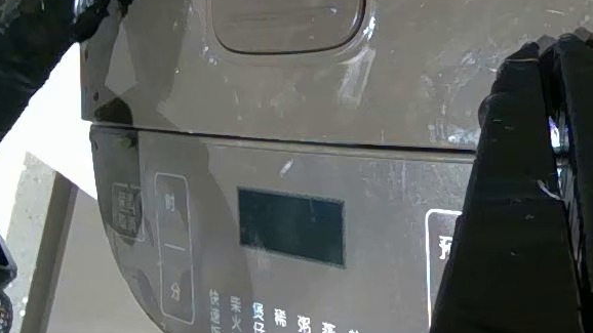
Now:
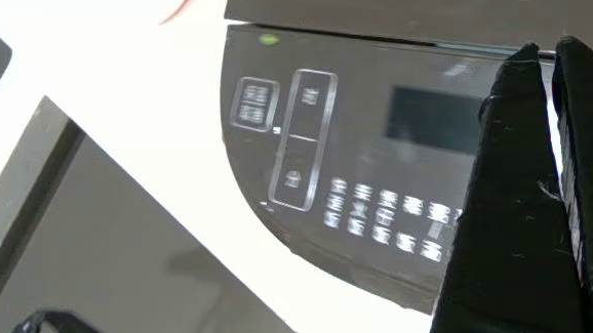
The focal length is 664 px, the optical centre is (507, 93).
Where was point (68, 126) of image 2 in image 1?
[57, 179]
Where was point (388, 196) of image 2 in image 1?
[257, 308]
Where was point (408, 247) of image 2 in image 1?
out of view
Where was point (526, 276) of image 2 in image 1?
on the gripper
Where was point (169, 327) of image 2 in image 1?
hidden
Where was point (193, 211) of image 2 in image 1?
hidden
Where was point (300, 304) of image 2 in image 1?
hidden
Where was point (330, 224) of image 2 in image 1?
out of view
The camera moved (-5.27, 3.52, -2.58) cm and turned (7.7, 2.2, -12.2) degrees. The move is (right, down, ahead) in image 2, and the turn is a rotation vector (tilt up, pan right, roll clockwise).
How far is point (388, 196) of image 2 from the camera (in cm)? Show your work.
In image 1: (257, 308)
Lens distortion: small
With the camera's turn undone = (257, 308) rotated by (-7.7, -2.2, 12.2) degrees = (162, 350)
Shift in x = 162 − 388 = -226 px
Pixels from centre = 162 − 507 = -345 px
Depth = (focal length × move right − pixels from centre × move ahead) ÷ shift = (664 × (-5.27) − (-345) × (-2.58)) ÷ (-226) = (-3499.28 − 890.1) ÷ (-226) = -4389.38 ÷ (-226) = 19.4 cm
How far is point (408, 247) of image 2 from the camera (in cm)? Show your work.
In image 1: out of view, so can't triangulate
Depth by eye ≈ 18.7 cm
